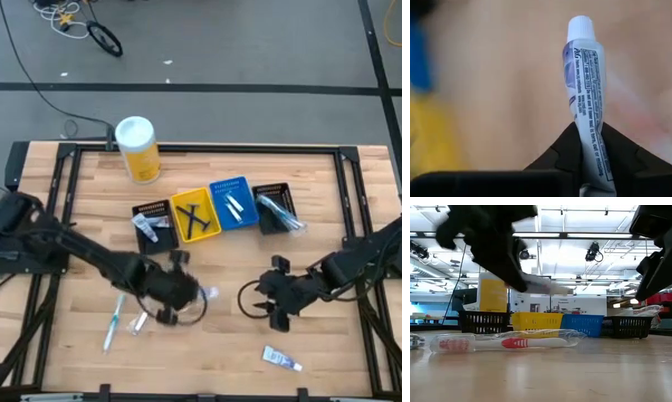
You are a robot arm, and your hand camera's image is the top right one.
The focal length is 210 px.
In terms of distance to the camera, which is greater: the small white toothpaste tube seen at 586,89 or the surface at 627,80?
The surface at 627,80, it's more distant.
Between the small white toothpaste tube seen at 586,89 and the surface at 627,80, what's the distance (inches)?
About 4.3 inches apart.
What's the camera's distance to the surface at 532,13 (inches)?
Maybe 9.1 inches.
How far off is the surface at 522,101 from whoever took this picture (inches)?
It's roughly 8.5 inches from the lens.
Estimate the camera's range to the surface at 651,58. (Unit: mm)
Close to 173 millimetres.
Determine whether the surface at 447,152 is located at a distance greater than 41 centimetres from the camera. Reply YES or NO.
NO
